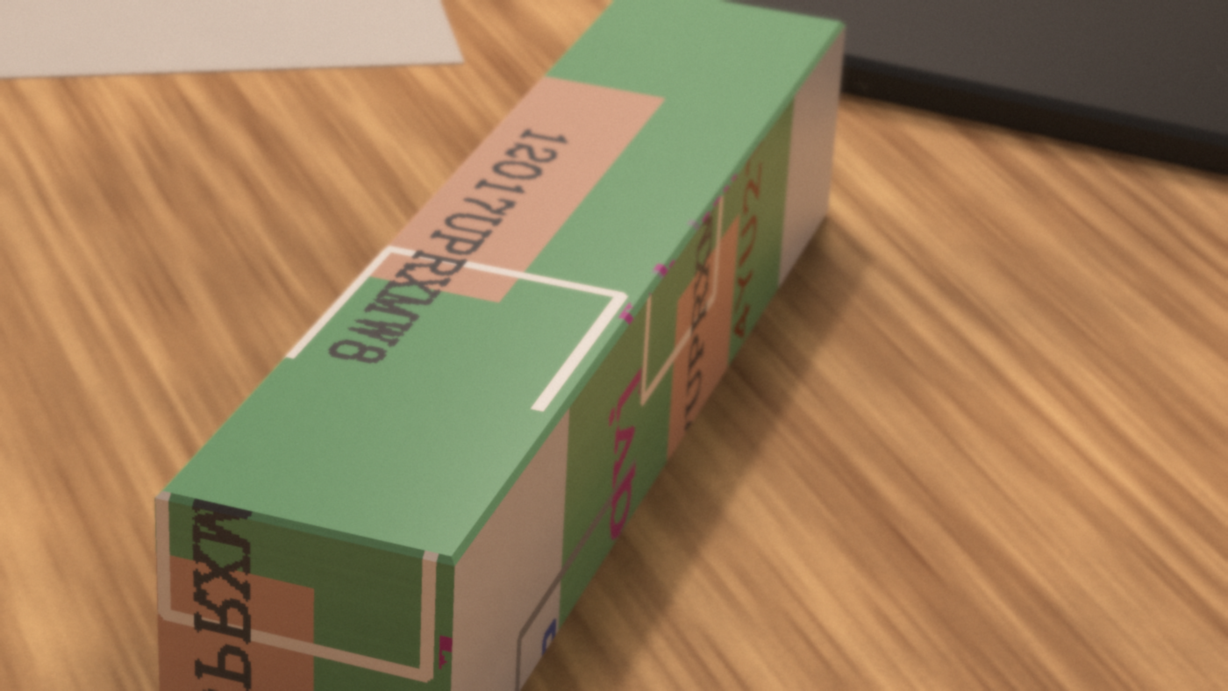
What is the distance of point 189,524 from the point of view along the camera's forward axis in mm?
393

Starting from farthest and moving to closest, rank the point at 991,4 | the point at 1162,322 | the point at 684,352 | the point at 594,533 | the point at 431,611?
the point at 991,4 → the point at 1162,322 → the point at 684,352 → the point at 594,533 → the point at 431,611

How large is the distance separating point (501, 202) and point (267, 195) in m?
0.096

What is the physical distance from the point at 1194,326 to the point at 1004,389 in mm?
44

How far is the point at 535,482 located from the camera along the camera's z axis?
410mm

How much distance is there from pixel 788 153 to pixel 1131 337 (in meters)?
0.067

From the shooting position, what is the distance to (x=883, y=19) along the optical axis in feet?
2.046

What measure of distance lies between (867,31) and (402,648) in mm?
261

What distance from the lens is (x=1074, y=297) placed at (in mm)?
537

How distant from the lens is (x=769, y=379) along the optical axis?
50.6 centimetres

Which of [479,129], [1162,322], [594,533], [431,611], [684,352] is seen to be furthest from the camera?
[479,129]

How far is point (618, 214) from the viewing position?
470 mm

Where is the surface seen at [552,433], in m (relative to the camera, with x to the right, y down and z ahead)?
(-0.008, 0.012, 0.413)

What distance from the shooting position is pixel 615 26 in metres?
0.535

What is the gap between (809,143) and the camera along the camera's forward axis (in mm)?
534

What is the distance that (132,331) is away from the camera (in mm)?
509

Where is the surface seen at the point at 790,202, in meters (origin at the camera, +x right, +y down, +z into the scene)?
(0.030, -0.025, 0.529)

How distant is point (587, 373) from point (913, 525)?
2.71 inches

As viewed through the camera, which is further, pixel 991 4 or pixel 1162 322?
pixel 991 4

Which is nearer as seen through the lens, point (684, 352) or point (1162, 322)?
point (684, 352)

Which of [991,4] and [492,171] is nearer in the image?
[492,171]

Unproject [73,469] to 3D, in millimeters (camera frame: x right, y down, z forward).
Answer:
(-83, 19, 469)

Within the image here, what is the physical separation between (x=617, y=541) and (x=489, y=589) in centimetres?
6.3
